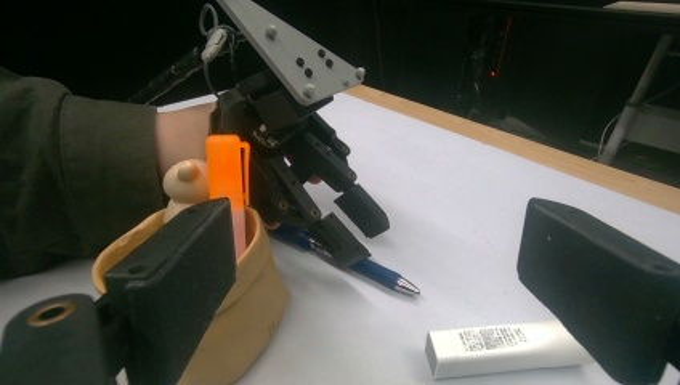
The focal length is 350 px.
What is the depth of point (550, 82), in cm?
168.5
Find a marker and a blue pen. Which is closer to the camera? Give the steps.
Marker: at (228, 151), depth ≈ 16.3 cm
Blue pen: at (289, 235), depth ≈ 28.4 cm
Compare the depths: 16.3 < 28.4
Answer: marker
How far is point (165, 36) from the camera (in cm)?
97.0
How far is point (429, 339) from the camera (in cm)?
19.5
